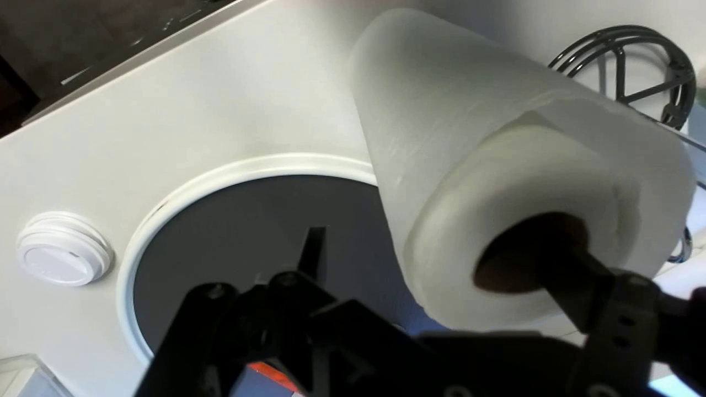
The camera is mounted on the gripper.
Report the depth value at pixel (613, 316).
=> 9.4 cm
Need depth of pixel (593, 342) from the camera.
=> 8.4 cm
How far does pixel (128, 318) lie from the point of view of this shot?
=> 48.8 cm
What depth would a depth sensor at the camera report for pixel (317, 219)?
=> 44.4 cm
Which lies at the greater depth: pixel (10, 158) or pixel (70, 69)?
=> pixel (70, 69)
Camera distance of pixel (228, 220)?
=> 43.6 cm
How much distance lies between pixel (317, 219) and pixel (593, 342), point to point?
=> 37.1 cm
